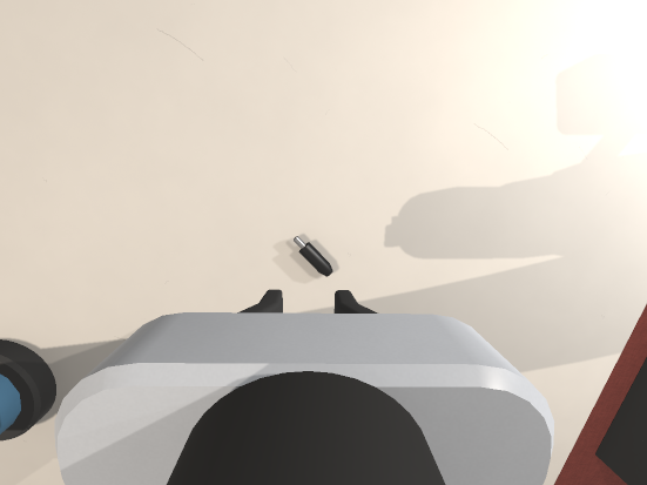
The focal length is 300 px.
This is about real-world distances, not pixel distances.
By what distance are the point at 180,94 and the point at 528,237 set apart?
31.5 centimetres

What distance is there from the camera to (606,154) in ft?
0.856

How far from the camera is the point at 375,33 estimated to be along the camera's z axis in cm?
22.7

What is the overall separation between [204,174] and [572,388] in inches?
15.99

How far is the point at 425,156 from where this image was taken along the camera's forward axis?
24.9 centimetres

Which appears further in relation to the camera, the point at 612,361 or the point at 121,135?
the point at 612,361

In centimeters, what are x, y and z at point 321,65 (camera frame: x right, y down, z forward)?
(-0.3, -13.5, 22.9)

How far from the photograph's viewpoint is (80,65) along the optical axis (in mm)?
215

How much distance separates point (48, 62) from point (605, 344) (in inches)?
21.16

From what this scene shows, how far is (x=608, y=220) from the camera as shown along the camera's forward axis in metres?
0.273

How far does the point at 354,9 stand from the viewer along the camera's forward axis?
0.732 feet

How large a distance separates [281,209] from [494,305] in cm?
21.5

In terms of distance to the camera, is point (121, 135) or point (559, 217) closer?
point (121, 135)

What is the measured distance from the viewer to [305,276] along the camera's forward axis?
26.2 centimetres

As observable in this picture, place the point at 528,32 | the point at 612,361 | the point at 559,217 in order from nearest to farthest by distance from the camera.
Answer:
the point at 528,32
the point at 559,217
the point at 612,361

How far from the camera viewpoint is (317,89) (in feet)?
0.761

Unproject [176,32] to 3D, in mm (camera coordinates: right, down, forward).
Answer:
(-109, -154, 216)
